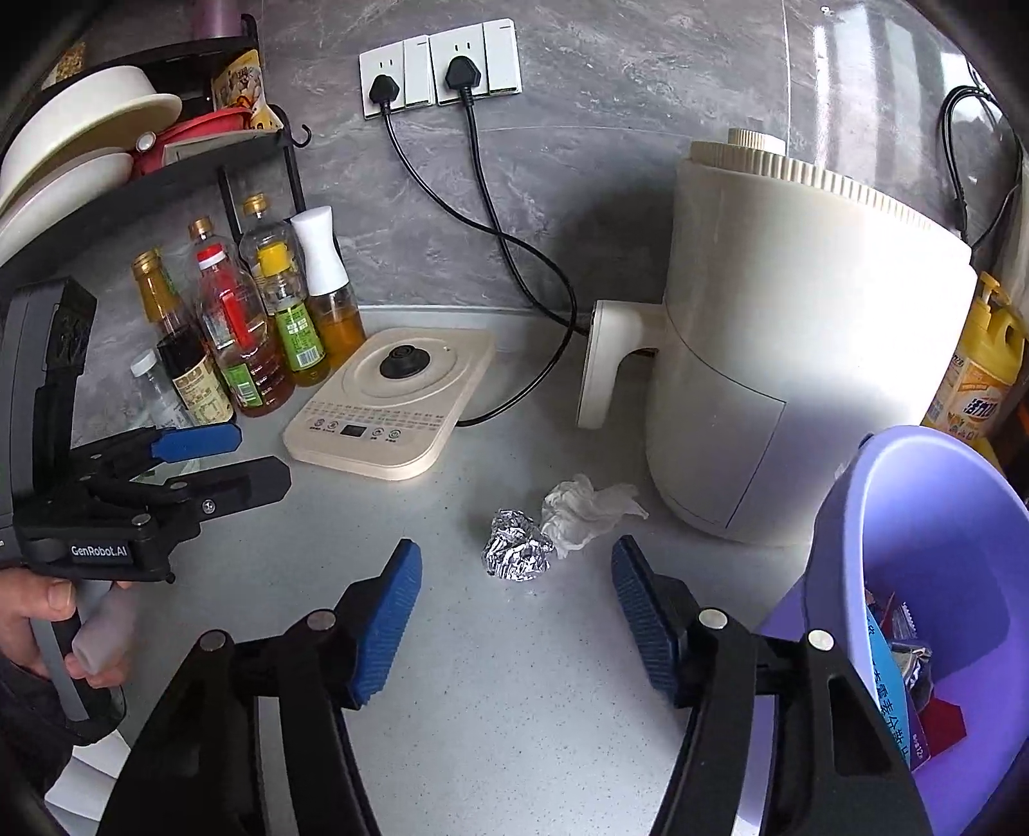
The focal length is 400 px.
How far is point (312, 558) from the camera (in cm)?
27.5
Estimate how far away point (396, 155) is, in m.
0.336
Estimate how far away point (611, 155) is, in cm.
29.4
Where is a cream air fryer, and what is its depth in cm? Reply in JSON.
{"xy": [805, 326], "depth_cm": 14.3}
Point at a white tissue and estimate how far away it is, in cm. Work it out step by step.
Pixel: (577, 515)
Edge pixels: (573, 477), (601, 534)
Span in the image = √((601 - 573)² + (534 - 477)²) = 64 px
Physical span ≈ 4.7 cm
Depth = focal length · physical span / span in the image = 400 · 4.7 / 64 = 29.4 cm
